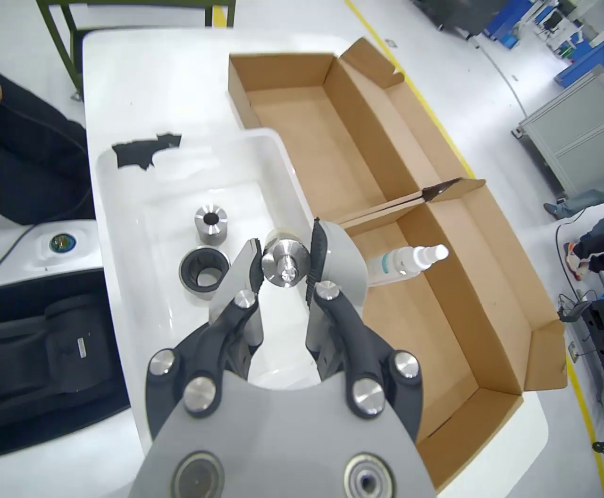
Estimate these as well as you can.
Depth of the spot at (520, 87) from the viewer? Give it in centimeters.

It's about 246.2 cm away.

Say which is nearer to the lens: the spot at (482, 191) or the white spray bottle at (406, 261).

The white spray bottle at (406, 261) is in front.

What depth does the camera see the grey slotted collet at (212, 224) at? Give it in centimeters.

It's 27.3 cm away.

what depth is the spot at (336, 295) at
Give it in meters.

Its depth is about 0.087 m.

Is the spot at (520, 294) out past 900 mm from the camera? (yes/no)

No.

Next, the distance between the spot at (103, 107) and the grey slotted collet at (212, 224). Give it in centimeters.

Approximately 28.1 cm.

